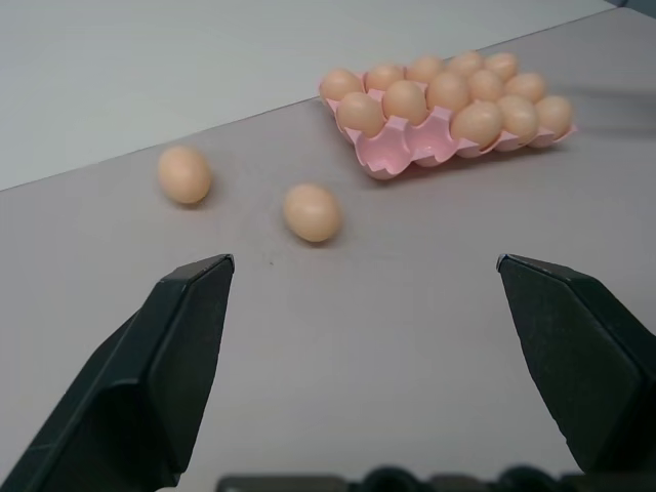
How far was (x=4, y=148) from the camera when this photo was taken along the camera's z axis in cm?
33.7

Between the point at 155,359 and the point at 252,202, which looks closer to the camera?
the point at 155,359

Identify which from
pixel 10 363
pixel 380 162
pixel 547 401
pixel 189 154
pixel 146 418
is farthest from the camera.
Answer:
pixel 380 162

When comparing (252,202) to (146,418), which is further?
(252,202)

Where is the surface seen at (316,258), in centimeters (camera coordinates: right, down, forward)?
(-0.9, 0.7, 29.4)

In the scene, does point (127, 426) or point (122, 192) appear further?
point (122, 192)

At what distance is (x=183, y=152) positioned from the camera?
299 millimetres

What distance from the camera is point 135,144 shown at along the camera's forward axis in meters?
0.353

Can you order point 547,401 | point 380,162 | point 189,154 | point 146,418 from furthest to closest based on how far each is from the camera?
point 380,162 → point 189,154 → point 547,401 → point 146,418

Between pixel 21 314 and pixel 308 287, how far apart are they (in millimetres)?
182

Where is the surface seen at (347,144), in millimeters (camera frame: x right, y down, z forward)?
(18, -99, 379)

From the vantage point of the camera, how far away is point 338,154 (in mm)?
370

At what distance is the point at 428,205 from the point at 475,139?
7.3 centimetres

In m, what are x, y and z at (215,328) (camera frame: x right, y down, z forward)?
(-0.025, 0.017, 0.088)

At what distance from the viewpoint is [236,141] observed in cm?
36.7

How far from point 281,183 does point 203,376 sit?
273 mm

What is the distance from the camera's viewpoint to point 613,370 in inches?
2.50

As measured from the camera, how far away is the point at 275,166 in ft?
1.153

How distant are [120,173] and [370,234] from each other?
8.32 inches

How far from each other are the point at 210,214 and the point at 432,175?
196mm

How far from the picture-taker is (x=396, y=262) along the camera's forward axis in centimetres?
29.7

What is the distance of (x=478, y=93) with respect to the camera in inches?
15.12
